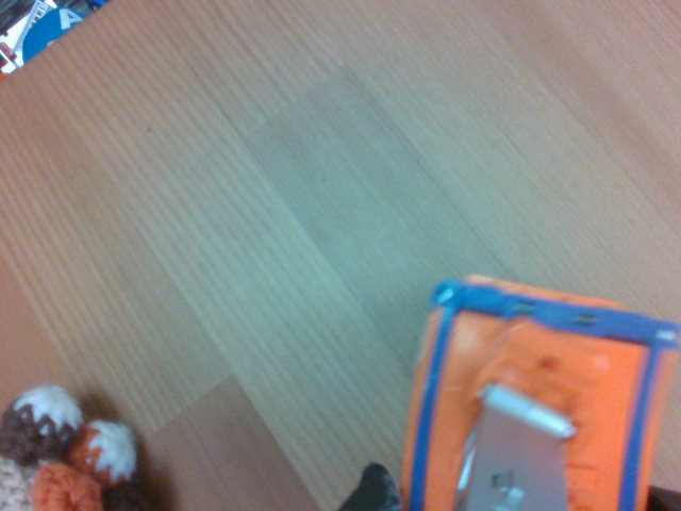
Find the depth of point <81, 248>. about 8.5 inches
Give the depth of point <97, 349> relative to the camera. about 8.2 inches
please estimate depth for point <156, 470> about 7.8 inches
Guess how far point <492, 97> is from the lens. about 8.0 inches
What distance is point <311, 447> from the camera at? about 7.6 inches
